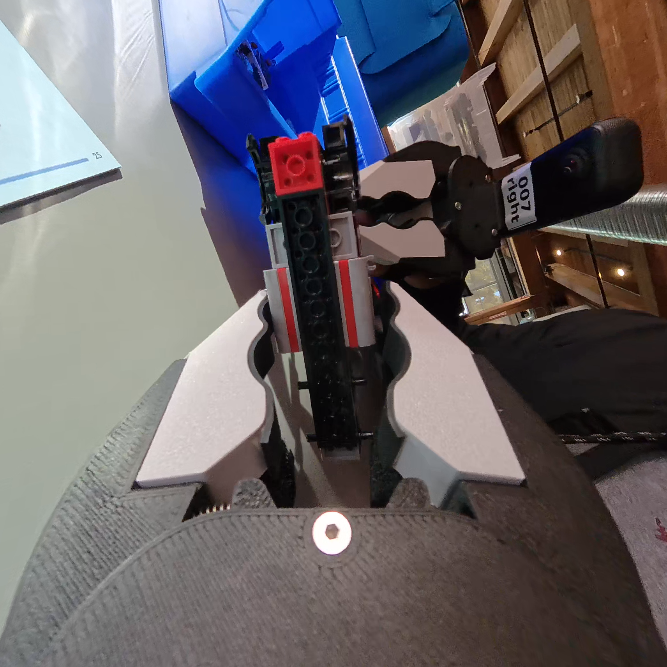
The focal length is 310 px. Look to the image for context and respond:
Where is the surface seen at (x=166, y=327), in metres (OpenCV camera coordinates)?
(-0.072, -0.003, 0.133)

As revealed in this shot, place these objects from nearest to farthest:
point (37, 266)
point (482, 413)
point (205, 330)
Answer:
1. point (482, 413)
2. point (37, 266)
3. point (205, 330)

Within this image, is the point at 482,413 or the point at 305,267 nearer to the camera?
the point at 482,413

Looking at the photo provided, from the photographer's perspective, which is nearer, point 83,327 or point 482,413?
point 482,413

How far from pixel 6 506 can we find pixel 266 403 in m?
0.067

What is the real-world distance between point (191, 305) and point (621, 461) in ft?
0.956

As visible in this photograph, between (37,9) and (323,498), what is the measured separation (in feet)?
0.904

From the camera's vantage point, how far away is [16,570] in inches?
2.97

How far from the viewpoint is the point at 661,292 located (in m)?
3.223

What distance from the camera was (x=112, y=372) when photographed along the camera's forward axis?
0.108 meters

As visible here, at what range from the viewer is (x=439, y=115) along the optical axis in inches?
58.74

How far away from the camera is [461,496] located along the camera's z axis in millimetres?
63

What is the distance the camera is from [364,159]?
0.336m

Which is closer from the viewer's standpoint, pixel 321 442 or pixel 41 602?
pixel 41 602

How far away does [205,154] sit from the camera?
20.2 cm

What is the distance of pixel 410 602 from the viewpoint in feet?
0.148

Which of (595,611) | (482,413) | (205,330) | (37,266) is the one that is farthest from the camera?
(205,330)

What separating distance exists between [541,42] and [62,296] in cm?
678.6

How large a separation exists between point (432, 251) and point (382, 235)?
4.3 centimetres

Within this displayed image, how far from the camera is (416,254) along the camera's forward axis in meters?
0.204

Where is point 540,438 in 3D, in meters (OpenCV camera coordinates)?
(0.046, 0.023, 0.071)

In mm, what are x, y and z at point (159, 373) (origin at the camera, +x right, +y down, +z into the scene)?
(-69, 15, 125)

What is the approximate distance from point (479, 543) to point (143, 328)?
127 mm
